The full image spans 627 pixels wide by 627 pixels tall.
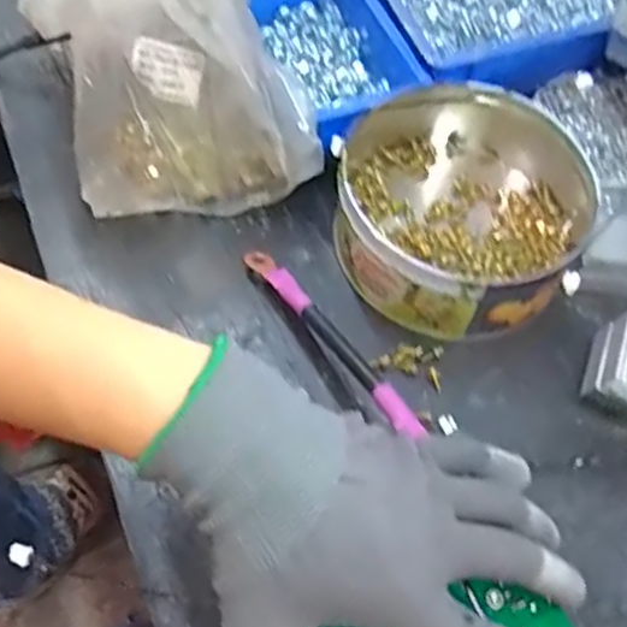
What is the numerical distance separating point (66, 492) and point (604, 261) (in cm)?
89.8

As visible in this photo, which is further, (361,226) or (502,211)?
(502,211)

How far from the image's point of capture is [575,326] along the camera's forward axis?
44.4cm

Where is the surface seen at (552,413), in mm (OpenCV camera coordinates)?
(139, 58, 419)

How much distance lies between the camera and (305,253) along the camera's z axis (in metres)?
0.470

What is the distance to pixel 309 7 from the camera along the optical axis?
0.552 m

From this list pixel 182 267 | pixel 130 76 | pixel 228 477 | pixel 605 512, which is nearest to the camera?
pixel 228 477

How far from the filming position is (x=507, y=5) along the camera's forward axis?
21.22 inches

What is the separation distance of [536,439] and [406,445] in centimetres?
14.8

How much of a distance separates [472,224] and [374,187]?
68mm

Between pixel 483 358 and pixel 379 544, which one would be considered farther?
pixel 483 358

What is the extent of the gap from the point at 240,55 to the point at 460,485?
257 mm

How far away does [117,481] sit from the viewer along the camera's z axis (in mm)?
383

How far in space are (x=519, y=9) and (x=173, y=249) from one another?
0.299 meters

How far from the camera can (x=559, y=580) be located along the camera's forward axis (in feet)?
0.943

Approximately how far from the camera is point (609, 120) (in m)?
0.519

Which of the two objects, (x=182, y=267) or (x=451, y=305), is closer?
(x=451, y=305)

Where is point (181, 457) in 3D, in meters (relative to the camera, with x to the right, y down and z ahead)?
(-0.045, 0.049, 0.249)

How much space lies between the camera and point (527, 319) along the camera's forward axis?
0.445 meters

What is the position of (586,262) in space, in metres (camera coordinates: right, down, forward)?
(0.165, -0.030, 0.443)

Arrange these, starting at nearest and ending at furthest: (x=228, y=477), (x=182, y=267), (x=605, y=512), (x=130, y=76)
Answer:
(x=228, y=477)
(x=605, y=512)
(x=130, y=76)
(x=182, y=267)

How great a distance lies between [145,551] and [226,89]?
0.825 feet

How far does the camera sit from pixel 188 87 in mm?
442
